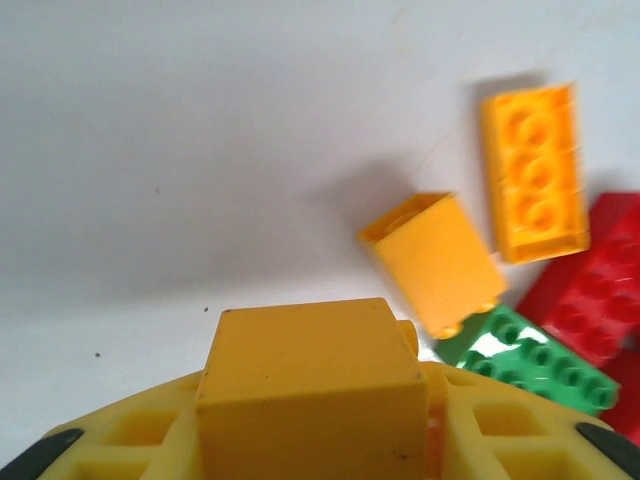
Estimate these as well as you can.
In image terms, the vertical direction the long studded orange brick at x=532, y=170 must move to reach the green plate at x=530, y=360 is down.
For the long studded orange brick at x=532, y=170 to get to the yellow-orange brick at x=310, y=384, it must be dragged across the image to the left.
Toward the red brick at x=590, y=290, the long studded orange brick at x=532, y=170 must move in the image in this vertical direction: down.
